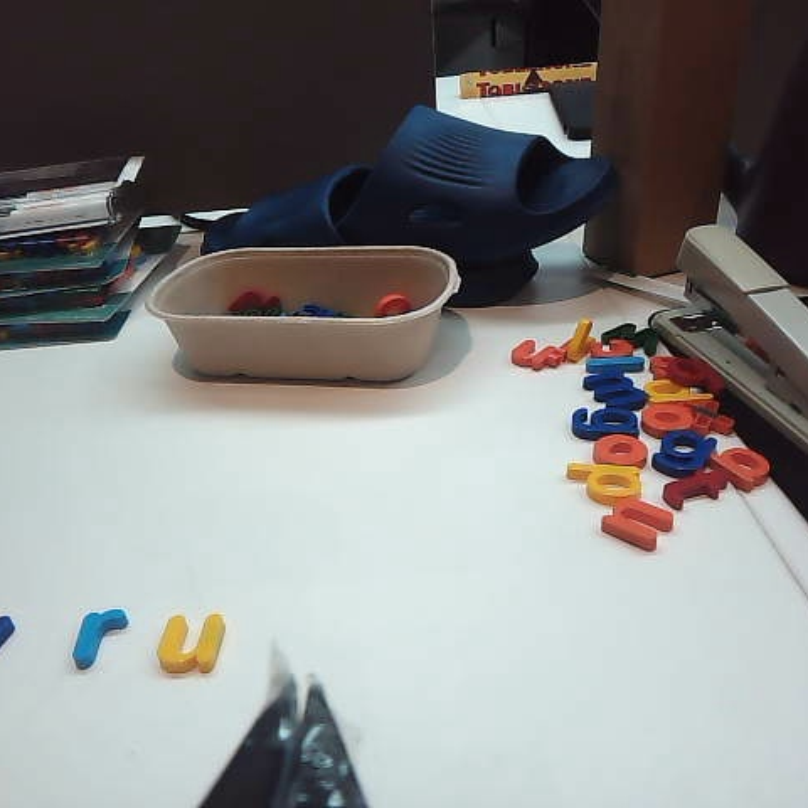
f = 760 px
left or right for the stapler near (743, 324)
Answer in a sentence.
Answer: For alignment with the stapler near (743, 324), the direction of travel is right.
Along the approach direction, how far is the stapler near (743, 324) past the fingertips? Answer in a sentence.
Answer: Depth-wise, along the approach, the stapler near (743, 324) lies in front of the fingers by 30.5 centimeters.
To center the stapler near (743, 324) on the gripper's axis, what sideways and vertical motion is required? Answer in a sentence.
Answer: The sideways and vertical offset from the gripper's axis to the stapler near (743, 324) is 19.7 centimeters to the right and 9.3 centimeters down.
